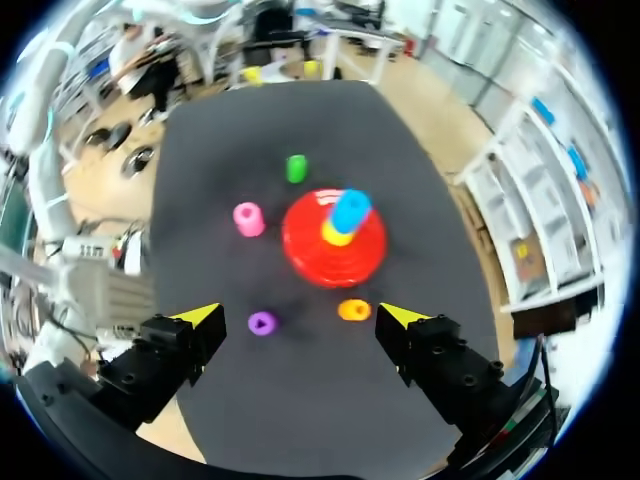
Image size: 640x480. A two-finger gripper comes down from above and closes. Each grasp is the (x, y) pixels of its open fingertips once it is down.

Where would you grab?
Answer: [[258, 306], [270, 338]]

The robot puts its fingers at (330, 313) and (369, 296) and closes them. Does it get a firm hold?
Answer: Yes

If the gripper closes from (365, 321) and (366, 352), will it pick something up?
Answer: No

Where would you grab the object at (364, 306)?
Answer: [[351, 293], [352, 326]]

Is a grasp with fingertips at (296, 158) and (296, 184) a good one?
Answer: Yes

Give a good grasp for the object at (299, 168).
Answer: [[283, 170], [310, 172]]

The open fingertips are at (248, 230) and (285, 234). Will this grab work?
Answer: No

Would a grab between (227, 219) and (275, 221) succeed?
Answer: Yes

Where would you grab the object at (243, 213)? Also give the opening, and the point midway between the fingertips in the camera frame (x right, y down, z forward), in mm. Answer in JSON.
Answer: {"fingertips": [[233, 229], [267, 215]], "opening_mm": 61, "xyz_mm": [-93, -18, 334]}

